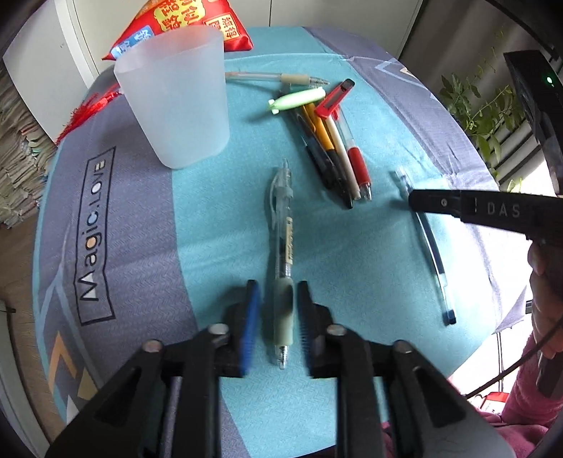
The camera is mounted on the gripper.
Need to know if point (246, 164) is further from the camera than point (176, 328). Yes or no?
yes
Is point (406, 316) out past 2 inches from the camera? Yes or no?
yes
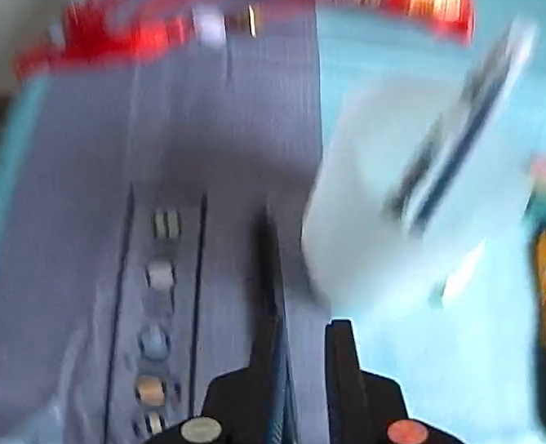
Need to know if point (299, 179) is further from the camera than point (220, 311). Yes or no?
yes
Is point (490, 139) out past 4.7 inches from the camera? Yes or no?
yes
